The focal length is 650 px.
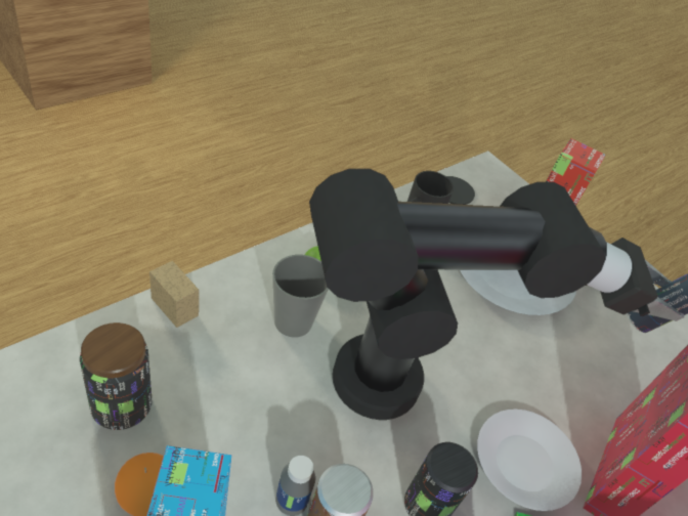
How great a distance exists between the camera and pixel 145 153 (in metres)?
2.182

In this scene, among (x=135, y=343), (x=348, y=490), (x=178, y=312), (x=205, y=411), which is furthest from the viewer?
(x=178, y=312)

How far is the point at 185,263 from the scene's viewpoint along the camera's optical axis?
188.4 cm

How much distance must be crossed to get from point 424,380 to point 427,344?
0.158 m

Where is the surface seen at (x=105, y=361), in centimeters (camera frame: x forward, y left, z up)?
(78.4, 28.9, -12.6)

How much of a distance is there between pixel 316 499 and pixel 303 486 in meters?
0.041

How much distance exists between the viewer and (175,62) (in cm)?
258.1

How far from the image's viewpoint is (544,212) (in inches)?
32.24

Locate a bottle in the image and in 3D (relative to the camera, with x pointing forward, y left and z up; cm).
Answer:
(295, 486), at (78.7, 5.9, -27.9)

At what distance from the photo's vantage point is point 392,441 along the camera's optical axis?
938 mm

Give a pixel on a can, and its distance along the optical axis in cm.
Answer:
[441, 481], 77.7 cm

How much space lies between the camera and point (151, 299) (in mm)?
1034

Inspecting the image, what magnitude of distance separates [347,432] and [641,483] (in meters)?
0.392

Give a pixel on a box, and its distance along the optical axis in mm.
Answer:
[680, 419], 738 mm

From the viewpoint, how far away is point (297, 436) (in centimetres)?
91.7

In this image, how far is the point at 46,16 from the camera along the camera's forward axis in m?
2.040

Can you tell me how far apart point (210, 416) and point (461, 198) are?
2.299 ft

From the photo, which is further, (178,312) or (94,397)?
(178,312)

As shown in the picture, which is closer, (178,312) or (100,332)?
(100,332)

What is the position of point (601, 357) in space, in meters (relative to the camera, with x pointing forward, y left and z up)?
(1.117, -0.445, -0.173)

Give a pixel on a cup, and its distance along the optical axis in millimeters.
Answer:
[297, 283], 1036 millimeters
